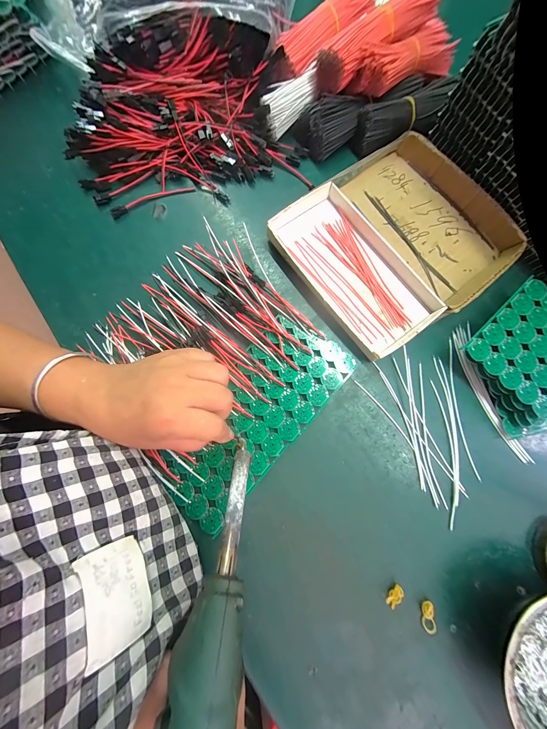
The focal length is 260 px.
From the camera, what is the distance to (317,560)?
0.790 ft

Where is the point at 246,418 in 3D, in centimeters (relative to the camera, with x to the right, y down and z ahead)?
(-2.7, 5.4, 25.4)

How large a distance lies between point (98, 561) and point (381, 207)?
0.408m

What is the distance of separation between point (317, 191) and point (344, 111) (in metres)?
0.090

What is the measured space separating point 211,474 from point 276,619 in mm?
139

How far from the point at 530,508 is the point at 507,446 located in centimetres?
5.8

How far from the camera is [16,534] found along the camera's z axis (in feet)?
0.486

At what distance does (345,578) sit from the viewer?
23.7 cm

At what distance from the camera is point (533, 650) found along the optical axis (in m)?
0.209

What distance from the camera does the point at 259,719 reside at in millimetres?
680

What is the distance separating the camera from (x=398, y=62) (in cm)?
26.8

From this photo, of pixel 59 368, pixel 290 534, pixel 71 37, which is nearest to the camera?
pixel 59 368

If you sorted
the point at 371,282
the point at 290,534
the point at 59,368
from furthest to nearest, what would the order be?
1. the point at 371,282
2. the point at 290,534
3. the point at 59,368

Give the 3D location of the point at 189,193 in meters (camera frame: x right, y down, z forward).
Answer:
(-0.102, -0.207, 0.310)

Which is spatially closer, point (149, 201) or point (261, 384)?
point (261, 384)

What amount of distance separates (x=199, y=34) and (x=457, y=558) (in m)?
0.611

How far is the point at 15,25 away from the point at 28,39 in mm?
13

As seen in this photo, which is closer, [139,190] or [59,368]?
[59,368]

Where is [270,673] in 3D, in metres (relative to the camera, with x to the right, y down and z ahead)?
(-0.002, 0.266, 0.221)

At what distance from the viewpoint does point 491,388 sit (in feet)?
0.837

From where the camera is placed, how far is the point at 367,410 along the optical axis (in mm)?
263

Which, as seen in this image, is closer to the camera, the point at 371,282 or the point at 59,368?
the point at 59,368

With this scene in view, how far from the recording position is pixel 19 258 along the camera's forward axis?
0.292 metres
